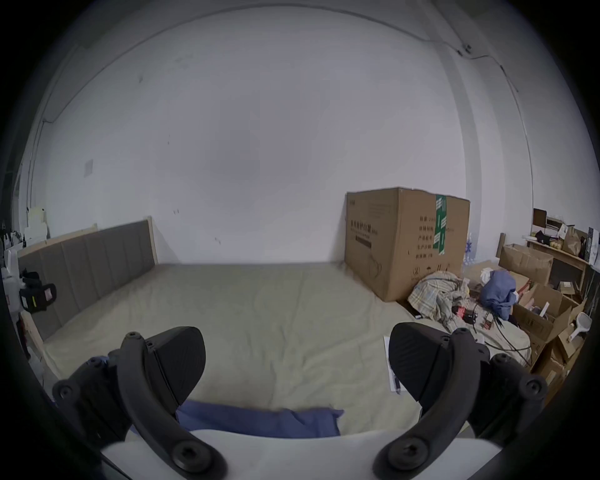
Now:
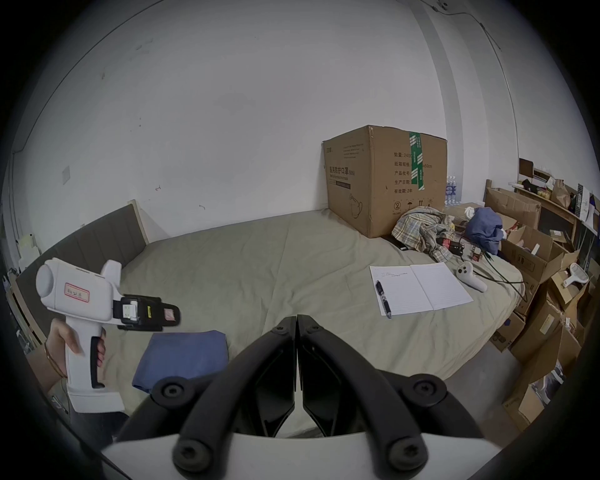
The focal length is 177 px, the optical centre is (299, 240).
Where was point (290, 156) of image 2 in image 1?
[313, 204]
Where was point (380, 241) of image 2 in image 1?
[396, 307]
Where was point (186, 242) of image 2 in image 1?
[195, 275]
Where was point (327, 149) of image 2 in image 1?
[351, 201]
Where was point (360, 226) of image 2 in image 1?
[376, 288]
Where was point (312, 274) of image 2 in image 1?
[326, 340]
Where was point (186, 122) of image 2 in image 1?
[213, 151]
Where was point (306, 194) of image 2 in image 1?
[323, 244]
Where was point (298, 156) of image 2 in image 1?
[321, 205]
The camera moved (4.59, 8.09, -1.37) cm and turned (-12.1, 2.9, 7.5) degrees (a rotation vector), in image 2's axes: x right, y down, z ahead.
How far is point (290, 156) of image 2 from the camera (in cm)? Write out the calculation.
Same point in image 1: (313, 204)
Lens distortion: too large to triangulate
Depth by eye ≈ 112.7 cm
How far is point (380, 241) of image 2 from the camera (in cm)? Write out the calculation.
Same point in image 1: (396, 307)
Lens distortion: too large to triangulate
Depth by eye ≈ 72.3 cm
